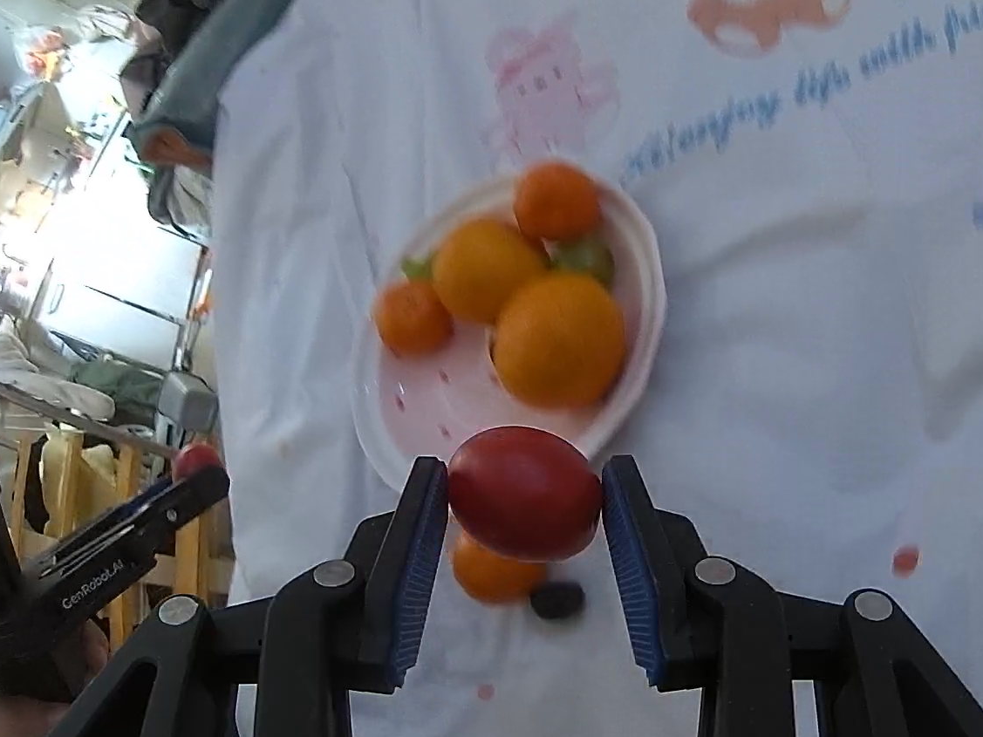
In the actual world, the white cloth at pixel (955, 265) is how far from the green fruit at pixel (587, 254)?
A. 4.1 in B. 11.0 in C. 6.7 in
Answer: C. 6.7 in
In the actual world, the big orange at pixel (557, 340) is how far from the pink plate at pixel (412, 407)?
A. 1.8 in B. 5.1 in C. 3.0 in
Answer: B. 5.1 in
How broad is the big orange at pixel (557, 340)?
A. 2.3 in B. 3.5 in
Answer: A. 2.3 in
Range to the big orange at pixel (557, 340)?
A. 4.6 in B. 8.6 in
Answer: B. 8.6 in
